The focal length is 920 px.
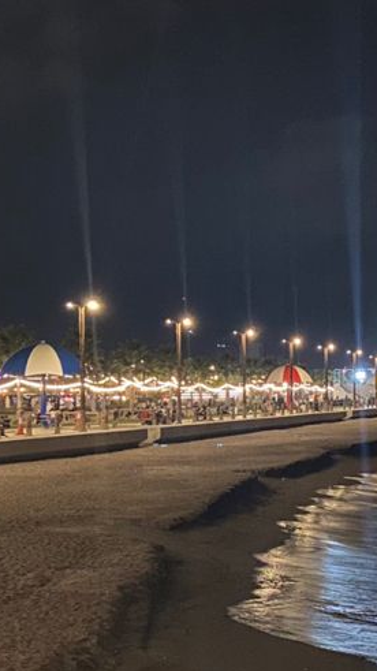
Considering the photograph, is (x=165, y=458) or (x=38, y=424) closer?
(x=165, y=458)

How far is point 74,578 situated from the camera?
1381 centimetres

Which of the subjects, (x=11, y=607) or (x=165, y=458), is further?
(x=165, y=458)

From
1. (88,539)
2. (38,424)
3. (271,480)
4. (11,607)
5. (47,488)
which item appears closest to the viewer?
(11,607)

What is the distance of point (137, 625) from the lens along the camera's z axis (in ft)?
38.7

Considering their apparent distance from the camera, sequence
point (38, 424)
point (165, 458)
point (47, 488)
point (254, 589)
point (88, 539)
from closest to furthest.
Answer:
point (254, 589)
point (88, 539)
point (47, 488)
point (165, 458)
point (38, 424)

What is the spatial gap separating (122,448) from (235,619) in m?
31.6

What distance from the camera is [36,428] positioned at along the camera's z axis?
57087 millimetres

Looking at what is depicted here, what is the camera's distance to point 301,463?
36986 millimetres

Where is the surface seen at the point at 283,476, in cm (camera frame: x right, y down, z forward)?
(349, 526, 3345)

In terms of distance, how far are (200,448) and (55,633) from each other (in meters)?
33.9

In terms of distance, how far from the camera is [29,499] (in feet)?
76.3

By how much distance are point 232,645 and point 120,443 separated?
3454 centimetres

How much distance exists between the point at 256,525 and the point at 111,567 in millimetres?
7578

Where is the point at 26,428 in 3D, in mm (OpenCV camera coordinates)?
(-8699, 5260, 51220)

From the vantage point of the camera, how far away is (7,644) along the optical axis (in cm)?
1023

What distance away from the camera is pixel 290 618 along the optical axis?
12727 mm

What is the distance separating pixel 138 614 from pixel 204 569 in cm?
384

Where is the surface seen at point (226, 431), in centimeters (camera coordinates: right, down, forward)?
(249, 643, 6008)

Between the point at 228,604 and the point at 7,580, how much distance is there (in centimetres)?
325

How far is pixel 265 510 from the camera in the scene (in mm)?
24484

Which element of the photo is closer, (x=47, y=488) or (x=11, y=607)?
(x=11, y=607)

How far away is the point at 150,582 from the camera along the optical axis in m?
14.1
